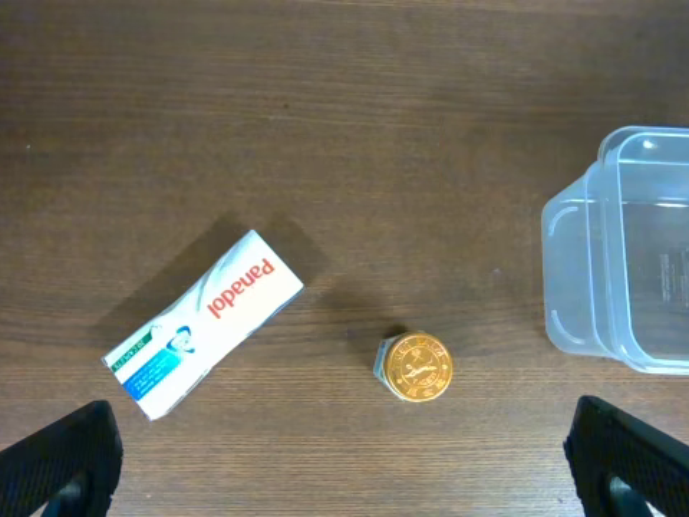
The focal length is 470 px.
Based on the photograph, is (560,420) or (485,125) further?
(485,125)

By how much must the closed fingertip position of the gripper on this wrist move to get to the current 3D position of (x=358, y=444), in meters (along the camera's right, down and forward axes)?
(0.009, 0.089, 0.213)

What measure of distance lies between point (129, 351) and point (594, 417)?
0.867 ft

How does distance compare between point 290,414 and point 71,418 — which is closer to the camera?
point 71,418

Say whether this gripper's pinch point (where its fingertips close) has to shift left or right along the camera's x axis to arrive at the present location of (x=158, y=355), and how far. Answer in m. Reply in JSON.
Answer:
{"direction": "left", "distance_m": 0.111}

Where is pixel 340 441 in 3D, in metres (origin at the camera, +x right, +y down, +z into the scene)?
(-0.002, 0.121, 0.307)

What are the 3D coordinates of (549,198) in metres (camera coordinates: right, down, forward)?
(0.154, -0.045, 0.349)

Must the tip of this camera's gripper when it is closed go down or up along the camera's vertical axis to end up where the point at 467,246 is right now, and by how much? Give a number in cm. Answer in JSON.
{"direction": "up", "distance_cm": 4.3}

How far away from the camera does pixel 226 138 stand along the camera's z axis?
1.127ft

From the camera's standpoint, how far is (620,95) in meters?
0.37

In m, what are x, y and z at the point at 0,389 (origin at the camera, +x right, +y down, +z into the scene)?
(-0.223, 0.085, 0.302)

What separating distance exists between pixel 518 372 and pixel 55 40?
0.42 m

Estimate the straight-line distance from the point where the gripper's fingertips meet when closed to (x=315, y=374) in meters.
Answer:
0.23

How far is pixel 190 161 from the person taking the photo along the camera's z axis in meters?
0.34

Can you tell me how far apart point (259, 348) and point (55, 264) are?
0.15 meters

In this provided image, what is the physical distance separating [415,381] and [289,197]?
15.7 cm

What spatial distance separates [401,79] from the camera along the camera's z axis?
361 millimetres

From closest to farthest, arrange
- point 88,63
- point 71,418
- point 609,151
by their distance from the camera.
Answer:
1. point 71,418
2. point 609,151
3. point 88,63

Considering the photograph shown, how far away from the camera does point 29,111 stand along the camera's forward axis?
339mm

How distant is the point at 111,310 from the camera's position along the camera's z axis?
0.32 meters

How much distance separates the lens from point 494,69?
367 mm

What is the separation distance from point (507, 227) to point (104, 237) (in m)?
0.29

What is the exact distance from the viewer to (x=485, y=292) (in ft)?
1.09

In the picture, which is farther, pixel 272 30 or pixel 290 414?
pixel 272 30

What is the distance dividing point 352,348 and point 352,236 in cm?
7.9

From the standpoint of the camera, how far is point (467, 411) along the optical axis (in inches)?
12.43

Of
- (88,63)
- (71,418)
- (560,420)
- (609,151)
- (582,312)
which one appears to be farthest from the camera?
(88,63)
